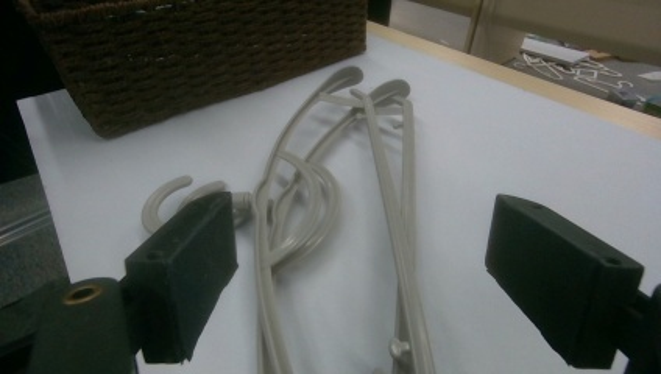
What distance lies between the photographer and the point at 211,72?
379 mm

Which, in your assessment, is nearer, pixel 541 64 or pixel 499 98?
pixel 499 98

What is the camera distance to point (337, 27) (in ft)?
1.50

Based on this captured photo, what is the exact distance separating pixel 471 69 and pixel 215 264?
50.6 cm

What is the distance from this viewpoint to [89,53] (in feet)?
1.00

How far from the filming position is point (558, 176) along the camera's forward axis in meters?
0.30

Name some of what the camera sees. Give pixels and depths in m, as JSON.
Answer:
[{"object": "basket", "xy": [194, 53], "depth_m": 0.360}]

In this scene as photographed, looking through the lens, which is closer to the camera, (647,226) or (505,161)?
(647,226)

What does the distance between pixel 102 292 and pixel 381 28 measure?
2.075ft

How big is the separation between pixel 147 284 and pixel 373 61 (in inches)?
18.73

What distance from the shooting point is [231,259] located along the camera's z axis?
0.10m

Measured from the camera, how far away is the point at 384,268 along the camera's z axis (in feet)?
0.78

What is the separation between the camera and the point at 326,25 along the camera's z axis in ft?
1.45

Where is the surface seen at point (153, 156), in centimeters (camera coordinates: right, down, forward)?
(-17.3, -3.1, 33.2)

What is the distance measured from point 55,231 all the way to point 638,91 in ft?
7.83

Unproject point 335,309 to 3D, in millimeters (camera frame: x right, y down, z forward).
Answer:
(4, 78, 216)

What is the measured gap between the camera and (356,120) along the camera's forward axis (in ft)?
1.20

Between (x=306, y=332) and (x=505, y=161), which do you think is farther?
(x=505, y=161)
